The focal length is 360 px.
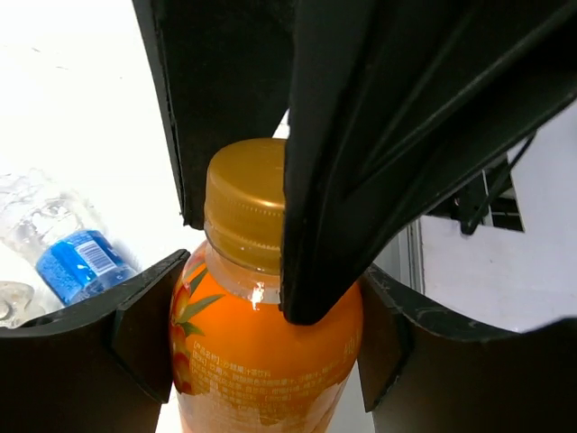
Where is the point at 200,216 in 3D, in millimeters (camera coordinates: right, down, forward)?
(-25, -1, 108)

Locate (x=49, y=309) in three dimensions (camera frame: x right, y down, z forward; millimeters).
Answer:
(-201, 78, 303)

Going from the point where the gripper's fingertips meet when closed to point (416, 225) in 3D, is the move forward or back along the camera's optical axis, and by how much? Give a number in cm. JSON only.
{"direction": "forward", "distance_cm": 21.9}

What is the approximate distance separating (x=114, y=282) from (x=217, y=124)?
229 millimetres

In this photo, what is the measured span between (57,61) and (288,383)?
472mm

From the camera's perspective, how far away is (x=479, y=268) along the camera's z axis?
14.25 inches

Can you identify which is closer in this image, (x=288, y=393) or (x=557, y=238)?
(x=288, y=393)

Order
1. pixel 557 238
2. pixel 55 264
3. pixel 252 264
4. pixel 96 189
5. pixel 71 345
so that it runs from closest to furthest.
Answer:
pixel 71 345, pixel 252 264, pixel 55 264, pixel 96 189, pixel 557 238

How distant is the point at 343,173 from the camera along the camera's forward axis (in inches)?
2.14

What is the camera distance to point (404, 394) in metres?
0.069

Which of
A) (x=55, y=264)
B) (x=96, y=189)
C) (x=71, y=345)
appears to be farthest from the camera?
(x=96, y=189)

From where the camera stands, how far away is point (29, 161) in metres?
0.357

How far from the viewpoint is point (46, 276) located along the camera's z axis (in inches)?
10.56

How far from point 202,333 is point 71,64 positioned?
44.3cm

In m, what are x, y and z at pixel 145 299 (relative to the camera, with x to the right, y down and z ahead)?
(-0.036, 0.021, 0.094)

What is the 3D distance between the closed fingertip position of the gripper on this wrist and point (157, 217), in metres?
0.231

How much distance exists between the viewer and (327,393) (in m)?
0.100

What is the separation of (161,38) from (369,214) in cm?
5.9

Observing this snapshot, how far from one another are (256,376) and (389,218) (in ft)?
0.172

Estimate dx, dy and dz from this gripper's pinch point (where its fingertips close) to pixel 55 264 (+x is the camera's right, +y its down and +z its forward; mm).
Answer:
(-166, 17, 116)

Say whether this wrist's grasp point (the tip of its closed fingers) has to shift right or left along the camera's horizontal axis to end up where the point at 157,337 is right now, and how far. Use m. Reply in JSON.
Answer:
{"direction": "left", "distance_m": 0.029}

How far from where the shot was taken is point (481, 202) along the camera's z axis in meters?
0.389

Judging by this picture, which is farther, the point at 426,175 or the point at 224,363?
the point at 224,363

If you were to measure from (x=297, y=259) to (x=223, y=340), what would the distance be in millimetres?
36

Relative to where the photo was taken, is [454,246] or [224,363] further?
[454,246]

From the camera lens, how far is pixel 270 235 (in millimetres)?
80

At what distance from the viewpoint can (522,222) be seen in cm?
39.3
